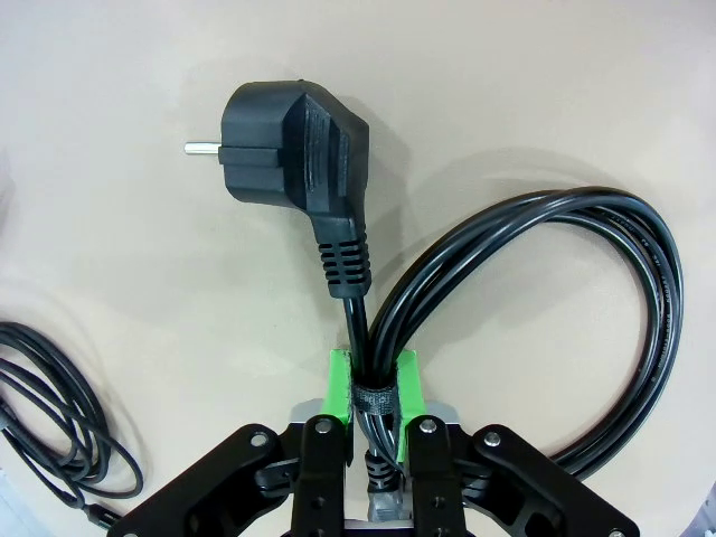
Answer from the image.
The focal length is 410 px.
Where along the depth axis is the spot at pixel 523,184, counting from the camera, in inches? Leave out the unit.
5.1
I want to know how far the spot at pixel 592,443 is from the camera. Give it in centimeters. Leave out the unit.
16.2
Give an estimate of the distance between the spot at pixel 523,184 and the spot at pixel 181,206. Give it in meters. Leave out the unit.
0.122
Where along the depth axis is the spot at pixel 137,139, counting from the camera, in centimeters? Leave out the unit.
13.0
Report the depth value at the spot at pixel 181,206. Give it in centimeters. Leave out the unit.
13.8
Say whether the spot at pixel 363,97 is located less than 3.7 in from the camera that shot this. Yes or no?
No.
